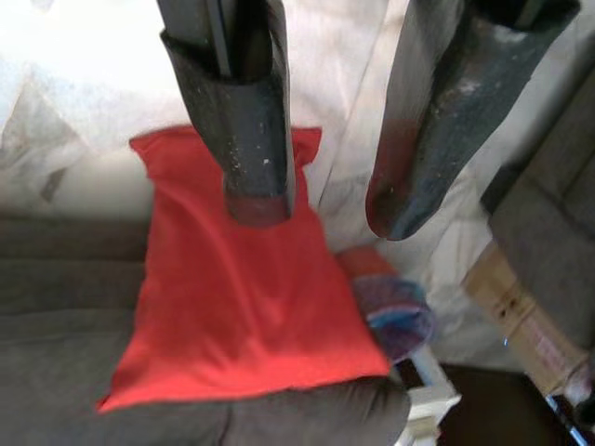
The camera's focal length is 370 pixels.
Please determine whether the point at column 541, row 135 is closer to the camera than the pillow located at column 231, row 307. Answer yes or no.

No

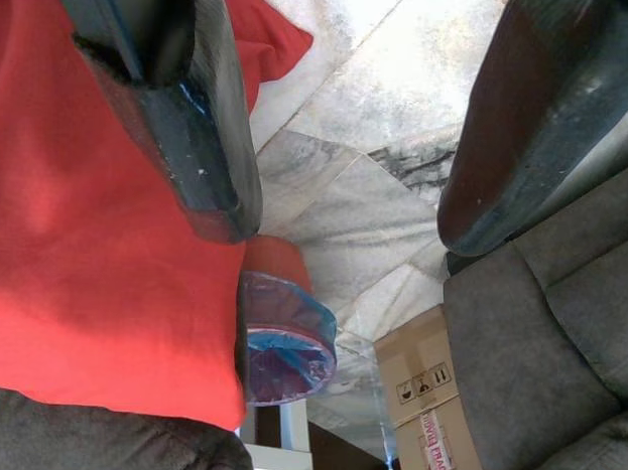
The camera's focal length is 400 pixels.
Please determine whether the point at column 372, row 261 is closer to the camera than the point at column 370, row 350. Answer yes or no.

Yes

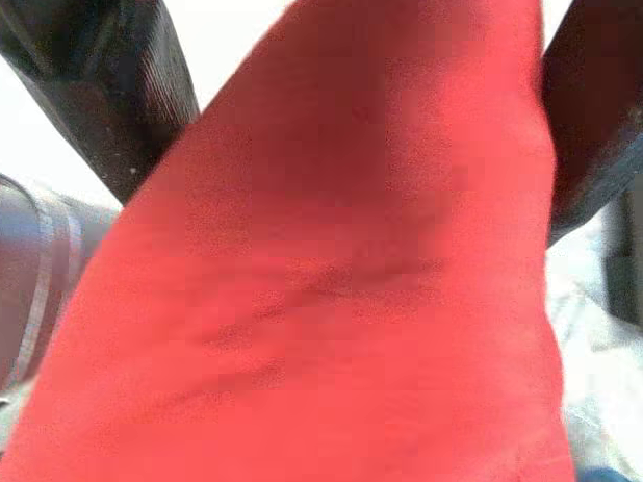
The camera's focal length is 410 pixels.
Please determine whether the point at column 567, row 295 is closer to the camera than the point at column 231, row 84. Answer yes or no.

No

